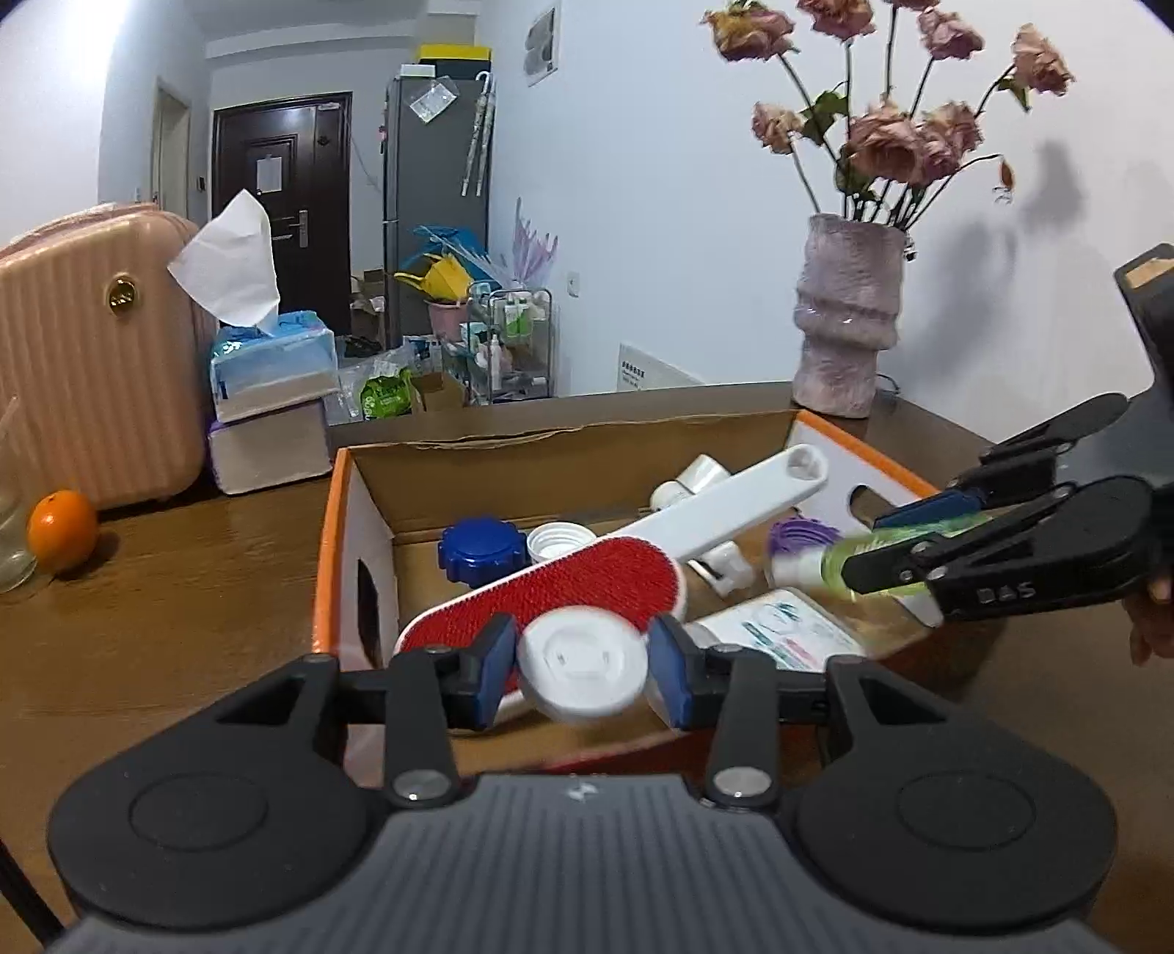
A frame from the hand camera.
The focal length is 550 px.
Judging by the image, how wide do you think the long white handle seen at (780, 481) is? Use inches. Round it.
1 inch
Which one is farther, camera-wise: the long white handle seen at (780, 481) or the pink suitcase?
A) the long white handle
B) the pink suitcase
B
